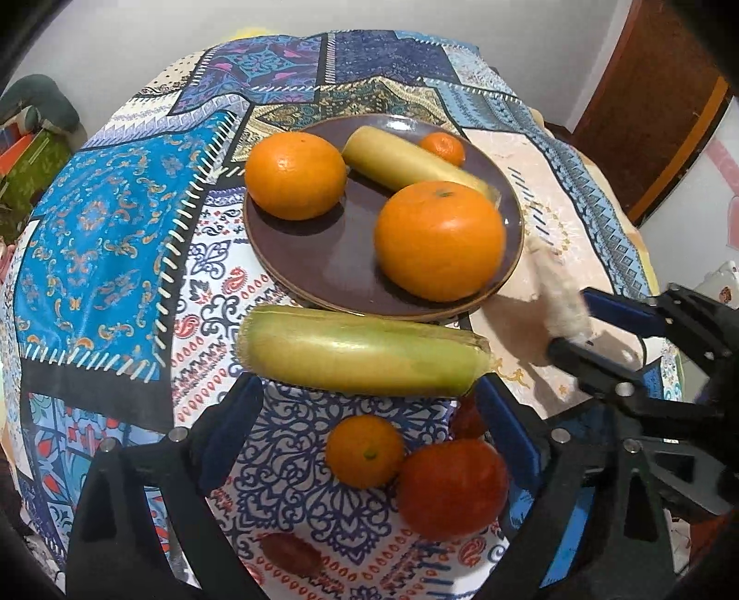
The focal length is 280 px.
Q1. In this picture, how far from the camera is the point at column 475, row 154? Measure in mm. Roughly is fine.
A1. approximately 206 mm

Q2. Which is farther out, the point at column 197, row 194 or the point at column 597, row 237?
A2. the point at column 597, row 237

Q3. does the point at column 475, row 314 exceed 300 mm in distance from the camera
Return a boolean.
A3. false

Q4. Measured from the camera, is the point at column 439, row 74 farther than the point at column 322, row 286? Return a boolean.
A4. true

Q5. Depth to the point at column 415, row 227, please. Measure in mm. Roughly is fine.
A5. approximately 125 mm

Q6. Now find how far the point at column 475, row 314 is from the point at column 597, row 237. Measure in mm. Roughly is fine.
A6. approximately 192 mm

